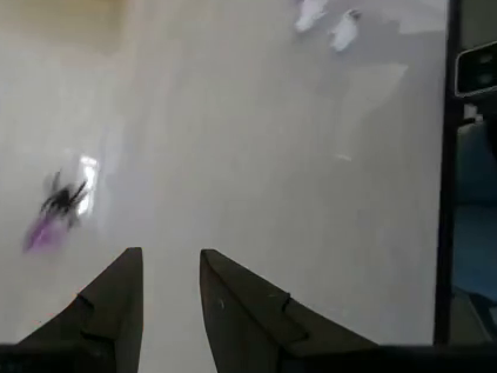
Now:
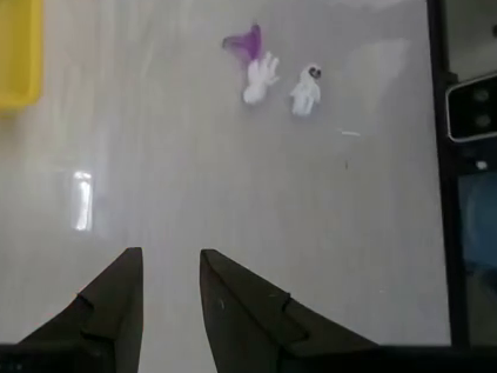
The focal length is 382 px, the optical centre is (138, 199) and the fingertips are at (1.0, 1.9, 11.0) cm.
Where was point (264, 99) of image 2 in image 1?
[311, 28]
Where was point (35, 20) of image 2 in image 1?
out of view
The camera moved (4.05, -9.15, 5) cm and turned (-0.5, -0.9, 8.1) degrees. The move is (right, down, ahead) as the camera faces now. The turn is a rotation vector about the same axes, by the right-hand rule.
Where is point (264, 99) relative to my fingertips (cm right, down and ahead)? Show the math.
Match in image 1: (311, 28)
Lens distortion: small
Without the rotation = (311, 28) rotated by (0.5, 0.9, -8.1) degrees = (293, -1)
Disparity in y = -1 - 99 = -100 px
Pixels from centre = -1 - 199 = -200 px
Depth = (focal length * move down - pixels from centre * move ahead) / disparity = (382 * (-9.15) - (-200) * 5) / (-100) = (-3495.3 - (-1000)) / (-100) = -2495.3 / (-100) = 25.0 cm
Right of the camera = (x - centre x) * depth / focal length = (264 - 138) * 25.0 / 382 = 8.2 cm
Down from the camera = (y - centre y) * depth / focal length = (99 - 199) * 25.0 / 382 = -6.5 cm
From the fingertips = (right, down, depth) - fingertips = (8.2, -6.5, 25.0) - (1.0, 1.9, 11.0) = (7.2, -8.4, 14.0) cm
Between the fingers? no
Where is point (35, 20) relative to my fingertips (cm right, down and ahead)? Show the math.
Match in image 1: out of view, so can't triangulate
Estimated depth ≈ 15.5 cm
Right of the camera = (x - centre x) * depth / focal length = (35 - 138) * 15.5 / 382 = -4.2 cm
Down from the camera = (y - centre y) * depth / focal length = (20 - 199) * 15.5 / 382 = -7.3 cm
From the fingertips = (right, down, depth) - fingertips = (-4.2, -7.3, 15.5) - (1.0, 1.9, 11.0) = (-5.2, -9.2, 4.5) cm
Between the fingers? no
